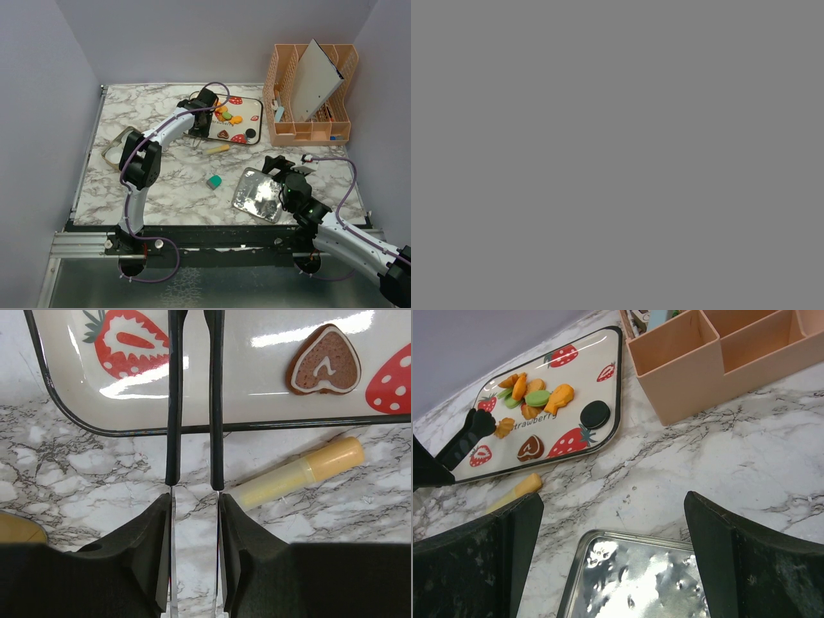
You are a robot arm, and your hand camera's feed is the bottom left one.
Prompt: What is the separation between the fingertips and the tray at column 288, row 426? No need to be exact.
Response: 9 centimetres.

